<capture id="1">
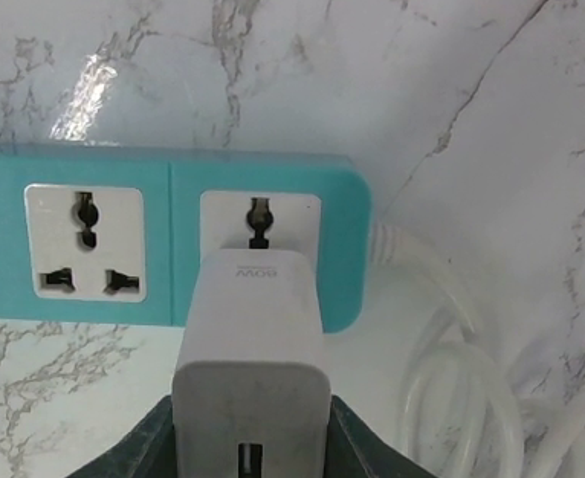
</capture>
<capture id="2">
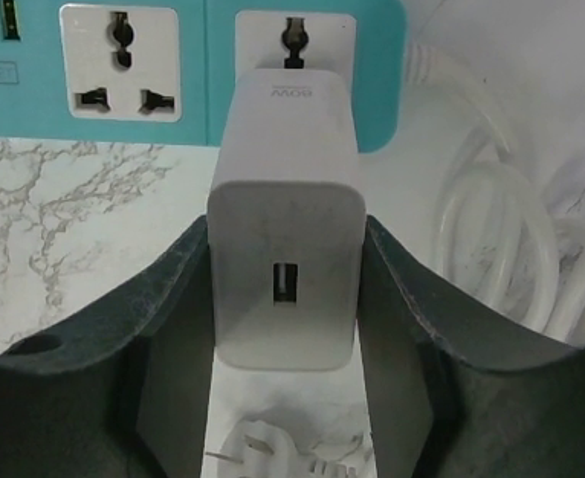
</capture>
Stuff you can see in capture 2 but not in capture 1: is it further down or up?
down
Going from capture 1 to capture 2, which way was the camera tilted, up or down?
down
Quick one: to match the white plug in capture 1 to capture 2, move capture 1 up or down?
up
